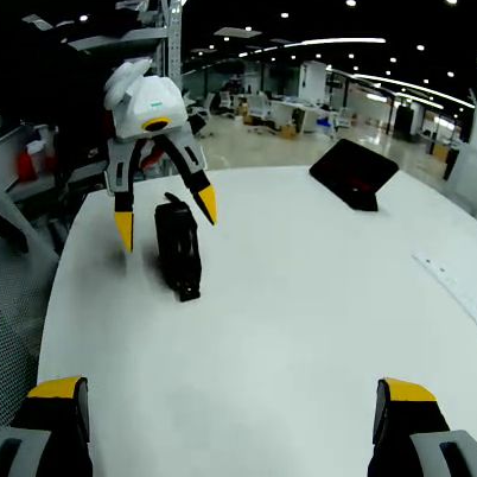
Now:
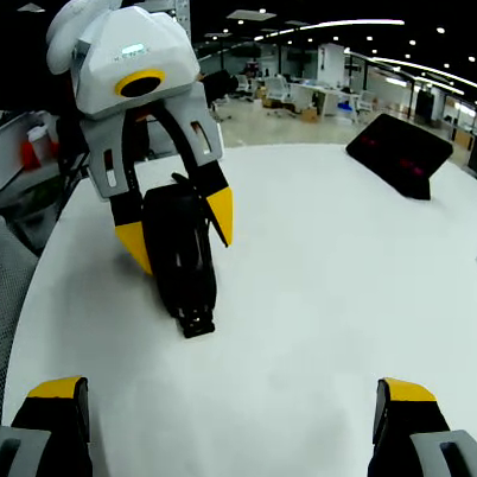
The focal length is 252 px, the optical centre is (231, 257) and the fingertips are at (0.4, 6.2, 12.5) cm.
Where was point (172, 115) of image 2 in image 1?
[172, 142]
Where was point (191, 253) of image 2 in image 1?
[187, 243]
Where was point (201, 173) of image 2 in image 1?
[192, 179]
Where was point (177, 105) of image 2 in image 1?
[174, 136]
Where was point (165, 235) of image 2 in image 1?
[171, 232]
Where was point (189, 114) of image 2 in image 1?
[182, 142]
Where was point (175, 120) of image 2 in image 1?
[173, 145]
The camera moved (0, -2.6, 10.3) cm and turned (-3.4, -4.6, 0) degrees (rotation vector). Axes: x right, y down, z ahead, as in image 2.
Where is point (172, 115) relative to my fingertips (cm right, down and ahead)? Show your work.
Same point in image 1: (172, 142)
Lens distortion: too large to triangulate
Depth by eye ~ 15.1 cm
Right of the camera ~ -4.0 cm
Down from the camera ~ -9.8 cm
Offset = (right, down, depth) - fingertips = (-4.0, -9.8, 15.1) - (0.4, 6.2, 12.5) = (-4.4, -16.0, 2.6) cm
Would closing now pinch that exact spot? no
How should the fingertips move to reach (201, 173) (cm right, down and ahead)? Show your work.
Same point in image 1: (192, 179)
Lens distortion: small
Without the rotation = (192, 179) rotated by (3.4, 4.6, 0) degrees = (212, 163)
Disparity in x = 212 - 201 = 11 px
Pixels from centre = 212 - 231 = -19 px
Depth = (focal length * move right - pixels from centre * move ahead) / disparity = (252 * 0 - (-19) * 10.3) / 11 = (0 - (-195.7)) / 11 = 195.7 / 11 = 17.8 cm
Right of the camera ~ -2.2 cm
Down from the camera ~ -6.2 cm
Offset = (right, down, depth) - fingertips = (-2.2, -6.2, 17.8) - (0.4, 6.2, 12.5) = (-2.6, -12.4, 5.3) cm
Would closing now pinch that exact spot? no
